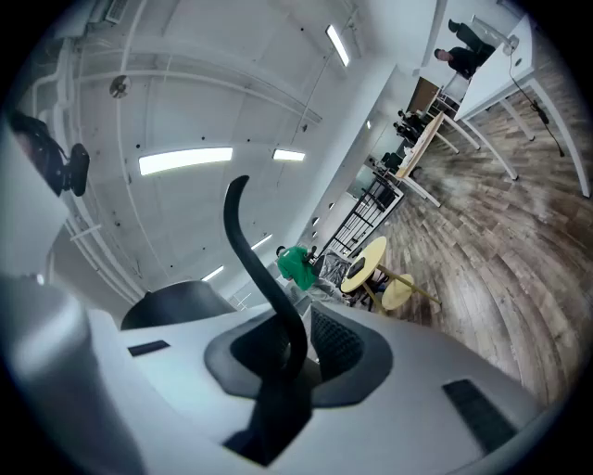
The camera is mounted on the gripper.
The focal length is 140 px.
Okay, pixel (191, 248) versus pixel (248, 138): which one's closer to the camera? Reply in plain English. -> Pixel (248, 138), I think.
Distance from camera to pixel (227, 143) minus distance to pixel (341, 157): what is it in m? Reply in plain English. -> Looks like -1.63 metres.
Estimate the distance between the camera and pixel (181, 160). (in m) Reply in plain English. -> 1.24 metres, roughly.
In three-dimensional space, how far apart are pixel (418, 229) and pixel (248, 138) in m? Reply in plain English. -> Roughly 3.76 metres in a straight line.
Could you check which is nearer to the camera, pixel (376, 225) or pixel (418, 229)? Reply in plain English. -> Pixel (418, 229) is closer to the camera.
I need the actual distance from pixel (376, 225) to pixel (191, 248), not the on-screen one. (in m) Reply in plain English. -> Roughly 5.63 metres.
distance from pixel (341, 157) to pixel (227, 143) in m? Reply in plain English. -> They're about 3.30 metres apart.
